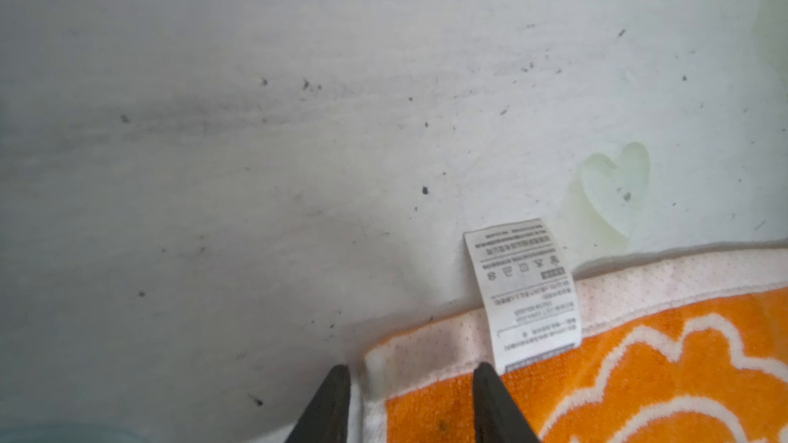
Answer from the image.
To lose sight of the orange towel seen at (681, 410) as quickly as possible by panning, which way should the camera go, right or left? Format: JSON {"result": "left"}
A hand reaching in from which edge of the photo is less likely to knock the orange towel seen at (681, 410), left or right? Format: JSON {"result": "left"}
